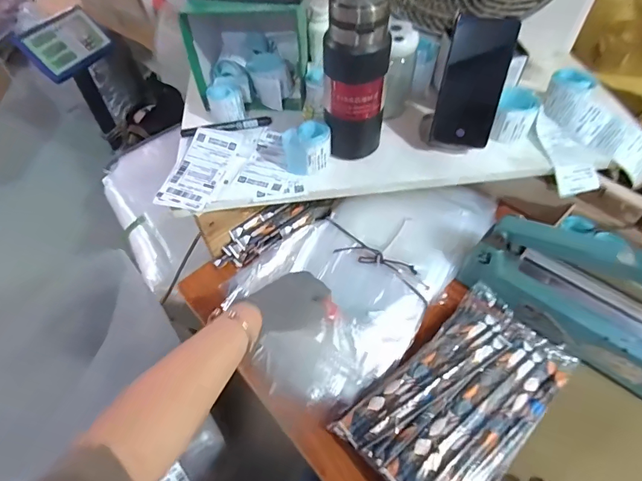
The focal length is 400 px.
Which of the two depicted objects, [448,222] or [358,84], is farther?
[448,222]

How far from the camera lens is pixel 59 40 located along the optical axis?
3.774 feet

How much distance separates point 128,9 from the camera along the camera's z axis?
1.25 metres

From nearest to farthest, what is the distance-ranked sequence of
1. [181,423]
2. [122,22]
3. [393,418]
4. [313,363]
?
[181,423], [393,418], [313,363], [122,22]

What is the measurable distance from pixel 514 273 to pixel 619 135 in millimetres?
250

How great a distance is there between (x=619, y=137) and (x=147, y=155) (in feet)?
3.38

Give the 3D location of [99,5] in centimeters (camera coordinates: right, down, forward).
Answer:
(-73.2, -77.7, 127.8)

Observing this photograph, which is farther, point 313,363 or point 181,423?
point 313,363

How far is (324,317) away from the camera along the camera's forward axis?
0.54 m

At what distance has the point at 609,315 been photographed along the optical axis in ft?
1.61

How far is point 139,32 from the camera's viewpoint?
1361mm

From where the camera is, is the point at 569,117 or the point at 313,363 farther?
the point at 569,117

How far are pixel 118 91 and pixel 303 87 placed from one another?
133.2 centimetres

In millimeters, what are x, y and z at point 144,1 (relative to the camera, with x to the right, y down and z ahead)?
(-480, -650, 1058)

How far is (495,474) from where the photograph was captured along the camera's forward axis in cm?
43.5

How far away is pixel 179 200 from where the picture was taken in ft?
1.79

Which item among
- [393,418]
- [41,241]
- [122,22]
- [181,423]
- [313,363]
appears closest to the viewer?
[181,423]

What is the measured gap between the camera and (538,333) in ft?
1.81

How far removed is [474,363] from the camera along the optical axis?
0.50 meters

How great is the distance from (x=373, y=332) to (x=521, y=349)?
17.6 cm

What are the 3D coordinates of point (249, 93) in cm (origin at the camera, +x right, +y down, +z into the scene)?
(-11.6, -23.8, 64.2)

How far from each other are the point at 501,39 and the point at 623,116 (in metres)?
0.22

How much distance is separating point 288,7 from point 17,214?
159.9 centimetres
